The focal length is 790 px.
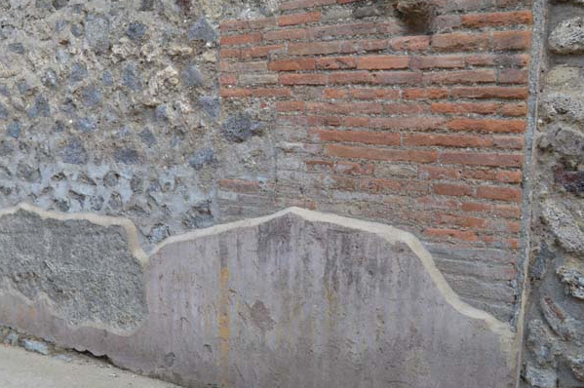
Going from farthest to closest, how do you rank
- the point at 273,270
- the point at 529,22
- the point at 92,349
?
the point at 92,349
the point at 273,270
the point at 529,22

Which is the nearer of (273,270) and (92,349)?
(273,270)

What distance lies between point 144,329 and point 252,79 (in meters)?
1.24

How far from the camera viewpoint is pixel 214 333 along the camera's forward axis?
324 cm

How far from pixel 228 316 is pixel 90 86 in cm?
131

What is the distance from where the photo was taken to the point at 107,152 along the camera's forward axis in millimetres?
3643

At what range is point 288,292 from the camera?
298cm

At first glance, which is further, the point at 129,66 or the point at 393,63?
the point at 129,66

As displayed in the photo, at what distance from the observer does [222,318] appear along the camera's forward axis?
3.20 meters

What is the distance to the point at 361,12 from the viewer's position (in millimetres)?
2788

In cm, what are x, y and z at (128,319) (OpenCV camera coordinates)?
(-75, 57, 356)

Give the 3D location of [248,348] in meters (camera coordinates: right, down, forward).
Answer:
(-0.17, 0.62, 3.14)

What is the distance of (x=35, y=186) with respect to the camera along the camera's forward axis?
3.95 metres

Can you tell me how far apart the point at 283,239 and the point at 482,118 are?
859 mm

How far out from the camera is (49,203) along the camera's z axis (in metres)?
3.89

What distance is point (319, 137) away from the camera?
2910 mm

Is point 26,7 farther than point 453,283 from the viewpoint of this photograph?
Yes

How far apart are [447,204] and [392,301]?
1.26 feet

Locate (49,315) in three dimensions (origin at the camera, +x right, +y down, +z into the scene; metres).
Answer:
(-1.23, 0.62, 3.91)

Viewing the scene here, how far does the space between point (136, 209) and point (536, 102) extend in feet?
5.87

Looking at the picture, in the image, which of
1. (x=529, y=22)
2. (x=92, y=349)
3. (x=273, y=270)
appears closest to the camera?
(x=529, y=22)

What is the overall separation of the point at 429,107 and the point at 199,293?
1.24m

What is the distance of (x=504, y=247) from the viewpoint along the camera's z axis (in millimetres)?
2546
